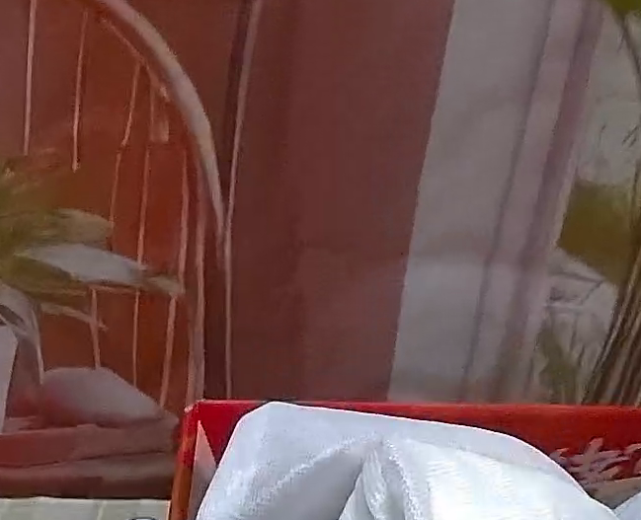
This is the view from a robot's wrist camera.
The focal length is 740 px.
Judge whether the point at 622,100 lies more than 97 centimetres away from the camera. Answer yes or no. -> No
Guess how far the point at 314,83 is from the lens. (in cm) -> 40.7
How far does the point at 578,70 sit from the point at 622,100, in cm? -> 3.4
